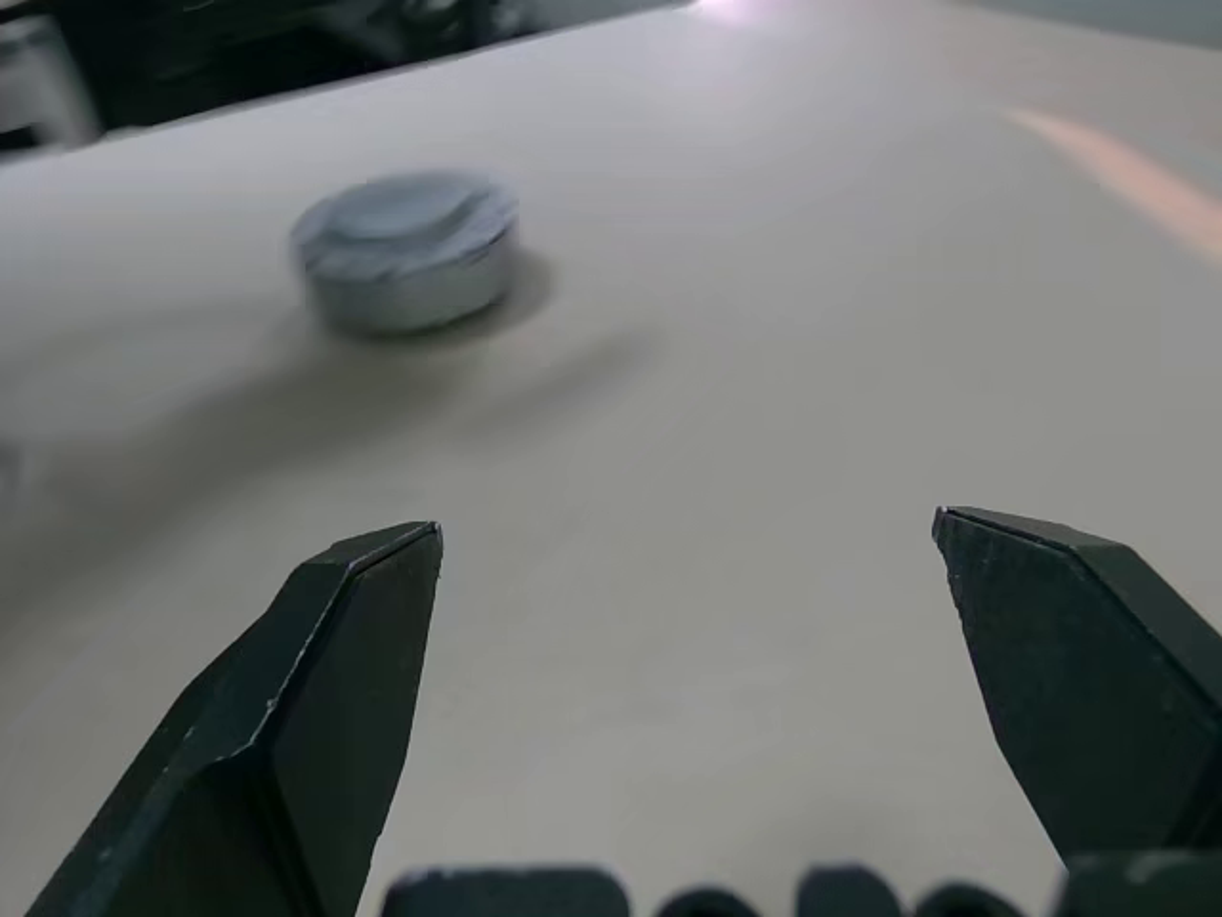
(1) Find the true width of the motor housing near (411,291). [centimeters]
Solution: 8.3 centimeters
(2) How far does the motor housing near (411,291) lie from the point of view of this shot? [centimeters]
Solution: 28.0 centimeters from the camera.
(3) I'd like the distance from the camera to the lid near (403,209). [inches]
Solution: 11.6 inches or so.
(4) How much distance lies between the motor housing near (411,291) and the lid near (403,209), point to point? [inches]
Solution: They're about 1.6 inches apart.
